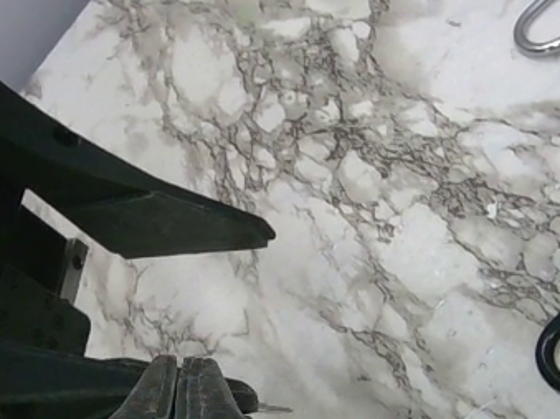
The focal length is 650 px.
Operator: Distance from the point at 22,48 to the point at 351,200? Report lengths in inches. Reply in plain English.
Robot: Somewhere around 17.3 in.
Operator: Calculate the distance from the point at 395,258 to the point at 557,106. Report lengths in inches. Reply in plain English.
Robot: About 4.5 in, straight-line.
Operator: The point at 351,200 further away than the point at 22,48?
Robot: no
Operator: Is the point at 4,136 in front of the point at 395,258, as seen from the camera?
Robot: yes
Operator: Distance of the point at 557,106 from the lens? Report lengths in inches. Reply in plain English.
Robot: It's about 14.3 in away.
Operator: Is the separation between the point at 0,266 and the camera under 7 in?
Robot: no
